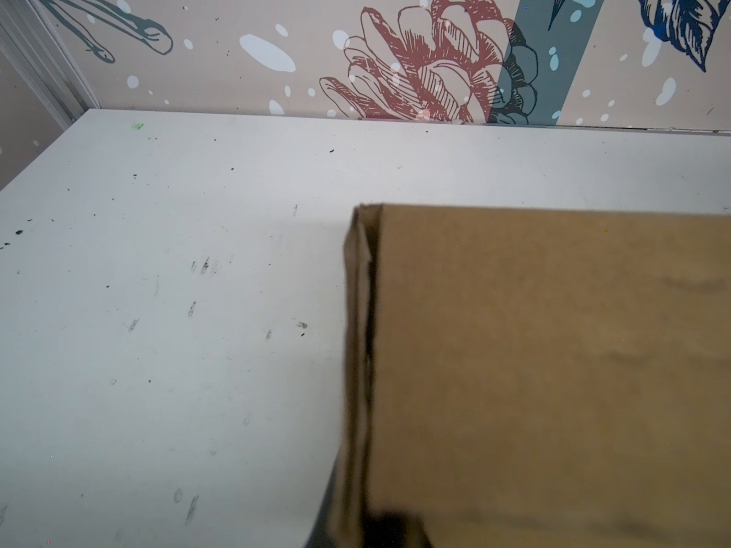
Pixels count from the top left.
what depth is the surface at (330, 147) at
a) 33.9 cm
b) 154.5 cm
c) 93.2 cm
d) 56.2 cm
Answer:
a) 33.9 cm
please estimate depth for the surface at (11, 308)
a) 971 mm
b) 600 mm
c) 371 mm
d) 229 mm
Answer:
d) 229 mm
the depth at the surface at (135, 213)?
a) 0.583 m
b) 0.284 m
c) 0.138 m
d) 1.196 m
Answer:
b) 0.284 m
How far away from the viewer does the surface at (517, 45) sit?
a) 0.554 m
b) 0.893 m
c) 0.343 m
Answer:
c) 0.343 m
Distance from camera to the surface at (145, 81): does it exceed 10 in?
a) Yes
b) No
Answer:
a) Yes
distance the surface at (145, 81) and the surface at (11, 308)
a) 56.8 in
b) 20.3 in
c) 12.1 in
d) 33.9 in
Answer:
c) 12.1 in
